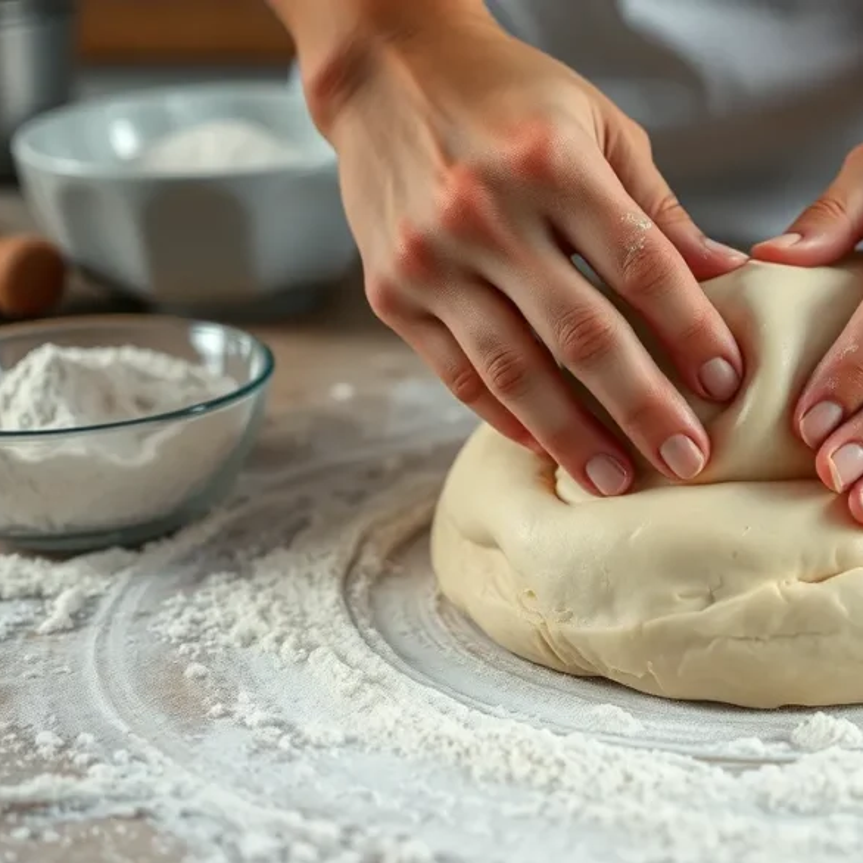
Q: Estimate the camera's range to the ball of dough seen at (x=765, y=547). A rough figure will do.
A: 83 cm
Q: Estimate the camera's range to the white ceramic bowl seen at (x=190, y=209). A rough figure will do.
A: 117 cm
Q: Estimate the camera's range to the surface at (x=227, y=700). A rough figure will do.
A: 84 cm
